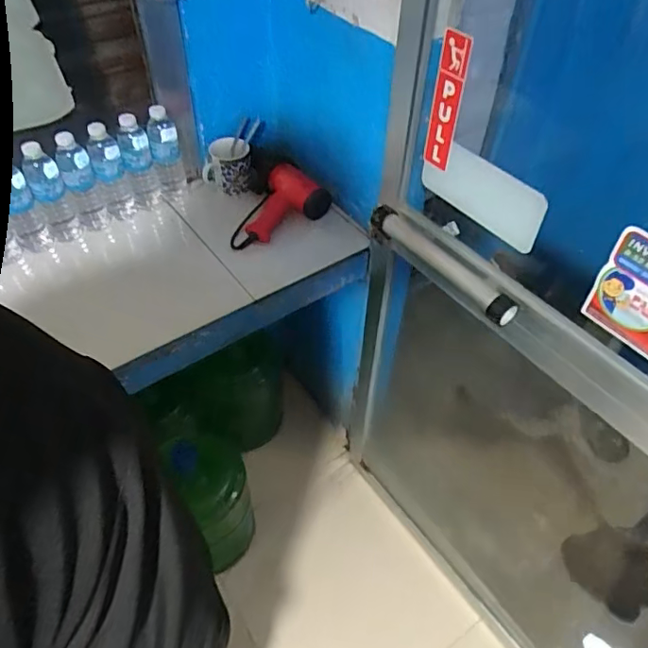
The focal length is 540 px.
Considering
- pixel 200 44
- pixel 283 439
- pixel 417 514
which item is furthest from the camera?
pixel 283 439

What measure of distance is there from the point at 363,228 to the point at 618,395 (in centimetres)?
59.4

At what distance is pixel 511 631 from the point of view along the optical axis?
4.423 ft

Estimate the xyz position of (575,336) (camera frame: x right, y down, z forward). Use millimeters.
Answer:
(352, 18, 756)

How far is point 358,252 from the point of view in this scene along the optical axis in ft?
3.55

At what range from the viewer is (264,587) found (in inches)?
58.51

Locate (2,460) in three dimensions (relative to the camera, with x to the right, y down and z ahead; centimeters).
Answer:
(-11.6, 4.9, 19.5)

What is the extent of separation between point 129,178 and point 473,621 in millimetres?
1331

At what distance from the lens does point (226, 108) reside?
123.0 centimetres

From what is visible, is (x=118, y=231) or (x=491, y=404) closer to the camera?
(x=118, y=231)

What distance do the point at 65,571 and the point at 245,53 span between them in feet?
3.73

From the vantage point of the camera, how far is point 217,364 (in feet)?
4.92

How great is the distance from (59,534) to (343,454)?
59.60 inches

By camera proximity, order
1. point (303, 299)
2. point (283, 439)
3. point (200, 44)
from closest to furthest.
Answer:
point (303, 299) < point (200, 44) < point (283, 439)

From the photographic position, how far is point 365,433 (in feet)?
5.56

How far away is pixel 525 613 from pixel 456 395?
2.299 ft

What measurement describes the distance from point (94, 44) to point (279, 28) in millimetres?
413

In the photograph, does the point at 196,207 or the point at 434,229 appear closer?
the point at 434,229

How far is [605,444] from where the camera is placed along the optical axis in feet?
5.56

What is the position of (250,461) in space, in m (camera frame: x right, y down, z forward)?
(-0.229, 0.430, 1.690)

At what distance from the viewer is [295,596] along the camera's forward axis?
4.831 feet

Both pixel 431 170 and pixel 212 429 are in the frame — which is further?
pixel 212 429

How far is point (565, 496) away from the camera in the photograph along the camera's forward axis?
163.6cm
